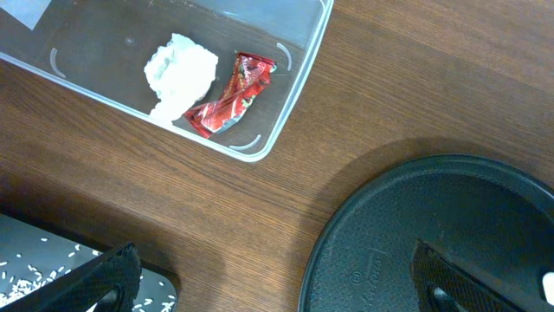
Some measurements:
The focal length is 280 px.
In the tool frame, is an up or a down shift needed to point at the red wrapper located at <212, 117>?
Down
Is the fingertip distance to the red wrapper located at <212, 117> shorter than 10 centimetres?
No
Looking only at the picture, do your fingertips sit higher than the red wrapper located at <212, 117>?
No
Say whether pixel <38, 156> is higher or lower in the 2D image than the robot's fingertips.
Higher
